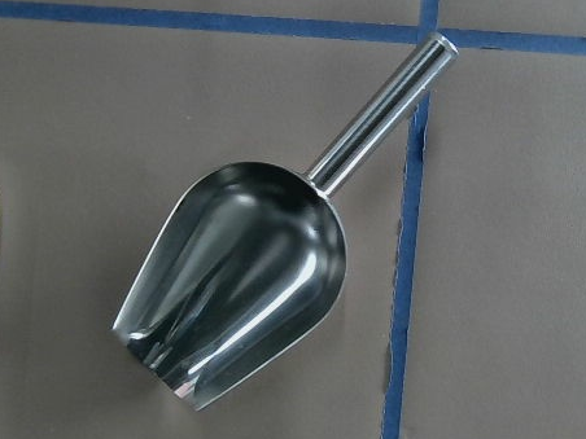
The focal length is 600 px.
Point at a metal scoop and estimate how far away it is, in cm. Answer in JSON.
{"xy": [240, 275], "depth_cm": 33.2}
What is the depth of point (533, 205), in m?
0.35
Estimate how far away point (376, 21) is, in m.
0.36
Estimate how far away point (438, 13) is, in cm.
35.4
